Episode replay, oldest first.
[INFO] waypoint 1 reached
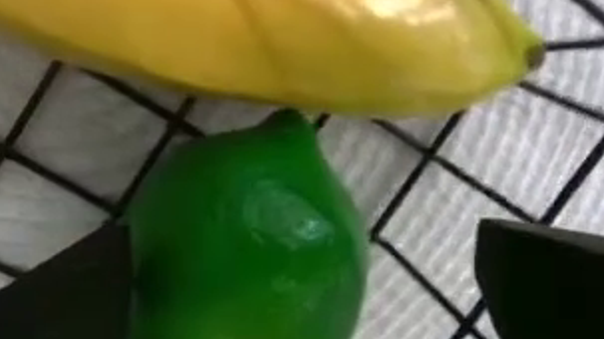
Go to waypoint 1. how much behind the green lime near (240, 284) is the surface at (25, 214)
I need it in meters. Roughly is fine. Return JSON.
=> {"estimate_m": 0.03}
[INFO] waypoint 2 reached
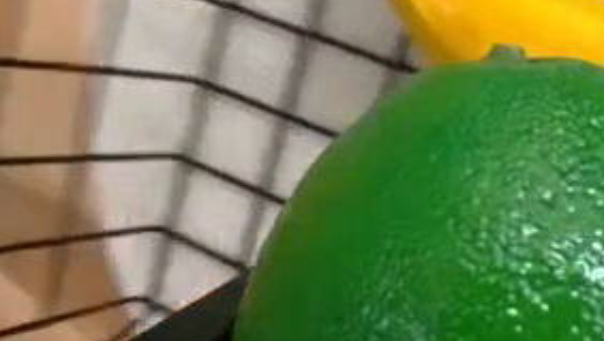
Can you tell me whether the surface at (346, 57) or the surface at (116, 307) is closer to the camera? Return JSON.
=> {"estimate": "surface at (346, 57)"}
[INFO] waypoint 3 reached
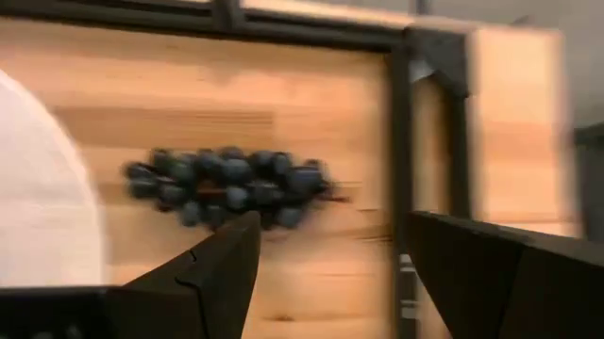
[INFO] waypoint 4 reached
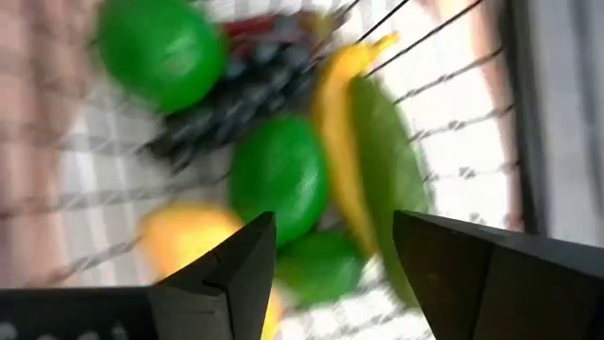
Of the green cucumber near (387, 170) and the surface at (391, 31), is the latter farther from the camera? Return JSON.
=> {"estimate": true}
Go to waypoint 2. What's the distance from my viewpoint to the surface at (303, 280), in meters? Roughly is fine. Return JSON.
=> {"estimate_m": 0.07}
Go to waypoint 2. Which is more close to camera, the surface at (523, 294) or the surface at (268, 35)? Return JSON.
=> {"estimate": "surface at (523, 294)"}
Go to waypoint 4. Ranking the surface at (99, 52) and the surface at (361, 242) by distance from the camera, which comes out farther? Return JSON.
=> {"estimate": "surface at (361, 242)"}
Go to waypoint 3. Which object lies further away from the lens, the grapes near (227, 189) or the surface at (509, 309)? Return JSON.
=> {"estimate": "grapes near (227, 189)"}
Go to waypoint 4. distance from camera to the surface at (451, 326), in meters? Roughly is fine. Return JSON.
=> {"estimate_m": 0.07}
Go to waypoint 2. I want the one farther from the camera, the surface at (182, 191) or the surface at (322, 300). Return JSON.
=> {"estimate": "surface at (182, 191)"}
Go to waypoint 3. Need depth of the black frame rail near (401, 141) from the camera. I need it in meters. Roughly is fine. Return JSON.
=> {"estimate_m": 0.26}
